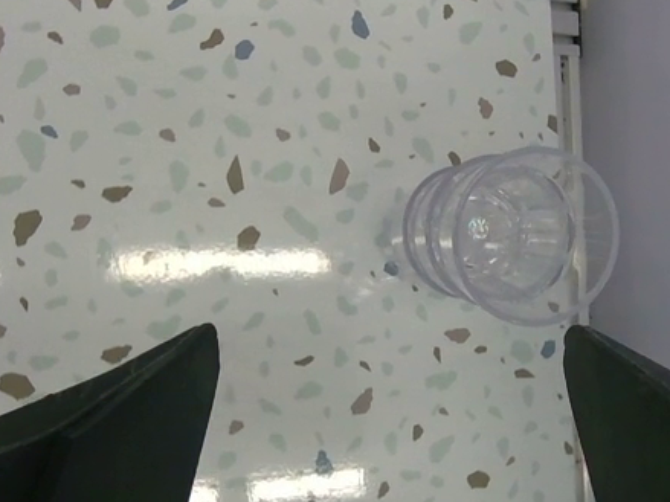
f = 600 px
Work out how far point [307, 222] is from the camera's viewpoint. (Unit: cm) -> 44.3
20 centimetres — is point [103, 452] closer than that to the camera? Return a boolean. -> True
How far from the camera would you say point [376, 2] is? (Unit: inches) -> 18.2
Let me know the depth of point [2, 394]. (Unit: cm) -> 39.9
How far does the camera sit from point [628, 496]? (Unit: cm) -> 10.3
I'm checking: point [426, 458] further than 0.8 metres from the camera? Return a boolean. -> False
